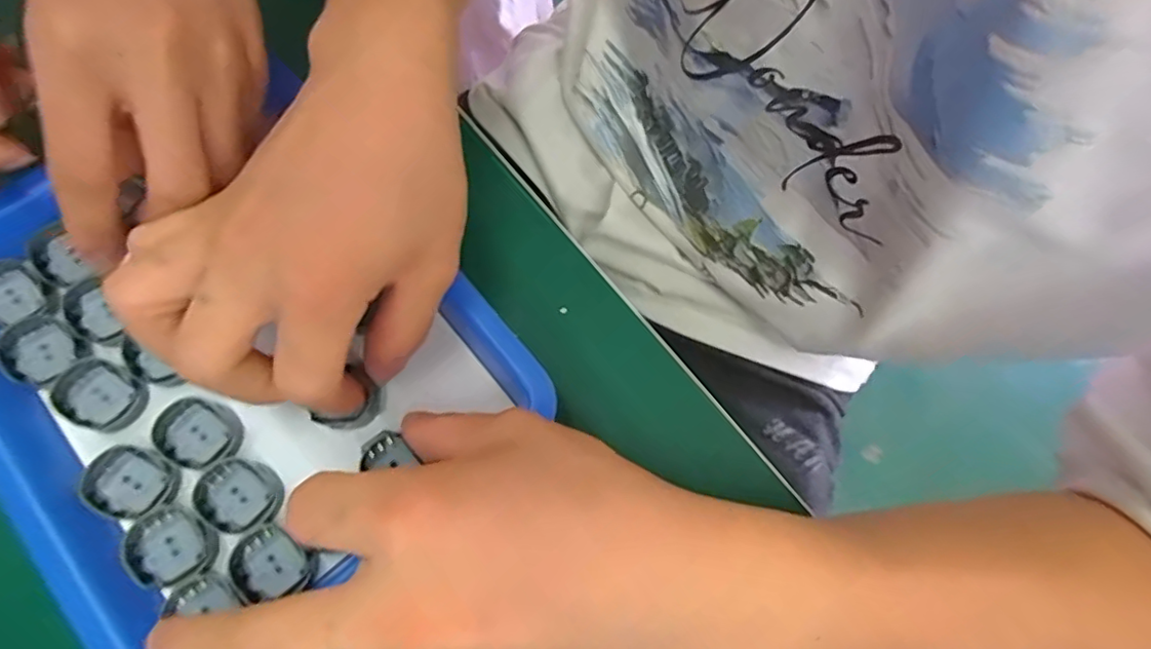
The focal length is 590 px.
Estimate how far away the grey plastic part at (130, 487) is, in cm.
21.9
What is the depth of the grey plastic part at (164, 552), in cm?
21.4
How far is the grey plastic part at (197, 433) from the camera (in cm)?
22.9
